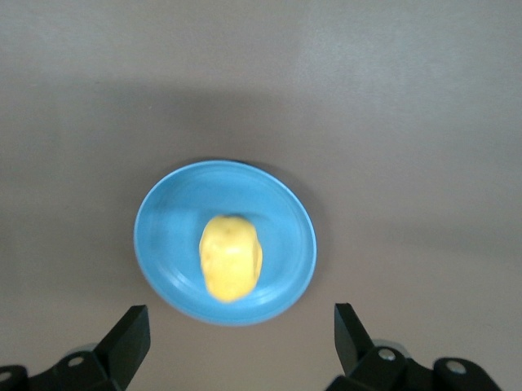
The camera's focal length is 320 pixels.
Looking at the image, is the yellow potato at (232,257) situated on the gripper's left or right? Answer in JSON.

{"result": "left"}

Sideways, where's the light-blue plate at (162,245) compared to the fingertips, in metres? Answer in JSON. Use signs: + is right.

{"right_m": -0.103}

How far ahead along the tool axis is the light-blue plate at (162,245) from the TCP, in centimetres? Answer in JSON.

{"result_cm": 20.0}

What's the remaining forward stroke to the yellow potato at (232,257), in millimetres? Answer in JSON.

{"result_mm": 142}

